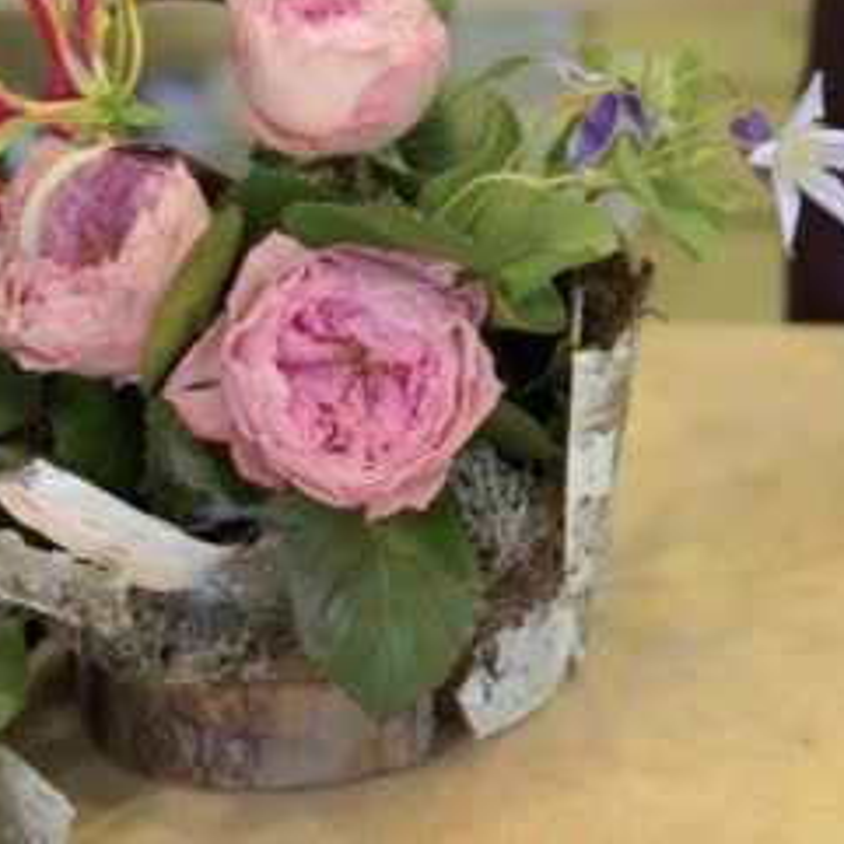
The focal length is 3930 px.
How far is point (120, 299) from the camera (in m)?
1.105
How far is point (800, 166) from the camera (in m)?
1.157
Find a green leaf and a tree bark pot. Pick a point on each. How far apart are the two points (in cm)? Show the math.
Green leaf: pixel (383, 597), depth ~ 111.0 cm
Tree bark pot: pixel (250, 730), depth ~ 117.6 cm
Difference in the image plane ~ 6.8 cm
Depth difference = 117.6 - 111.0 = 6.6 cm
Total distance = sqrt(difference in the image plane**2 + depth difference**2) = sqrt(6.8**2 + 6.6**2) = 9.5 cm
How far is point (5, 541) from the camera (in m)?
1.119
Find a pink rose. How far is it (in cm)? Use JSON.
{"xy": [341, 372], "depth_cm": 109.9}
